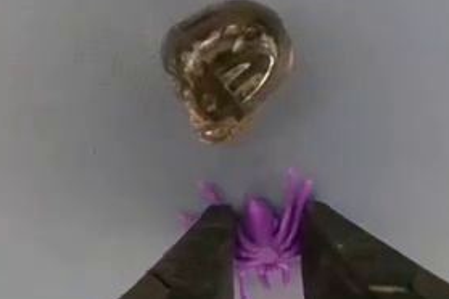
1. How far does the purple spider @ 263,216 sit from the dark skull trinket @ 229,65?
Around 0.032 meters.
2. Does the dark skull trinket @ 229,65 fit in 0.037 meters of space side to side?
yep
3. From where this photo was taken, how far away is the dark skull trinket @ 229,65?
Around 0.084 meters.
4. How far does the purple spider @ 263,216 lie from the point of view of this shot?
Maybe 0.100 meters.
